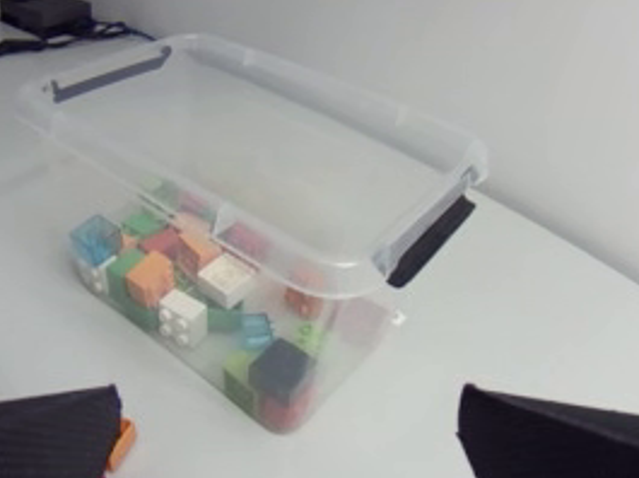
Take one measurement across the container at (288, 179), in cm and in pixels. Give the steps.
Physical size ≈ 23.2 cm
Opposite edges: (126, 316), (313, 73)
Size in the image = √((313 - 126)² + (316 - 73)²) = 307 px
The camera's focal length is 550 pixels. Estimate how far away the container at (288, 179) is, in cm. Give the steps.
Depth = focal length · physical size / size in the image = 550 · 23.2 / 307 = 41.6 cm
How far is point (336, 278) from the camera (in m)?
0.23
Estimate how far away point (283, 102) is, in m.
0.42
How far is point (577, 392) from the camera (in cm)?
41.4
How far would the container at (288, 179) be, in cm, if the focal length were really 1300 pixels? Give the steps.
Depth = focal length · physical size / size in the image = 1300 · 23.2 / 307 = 98.2 cm
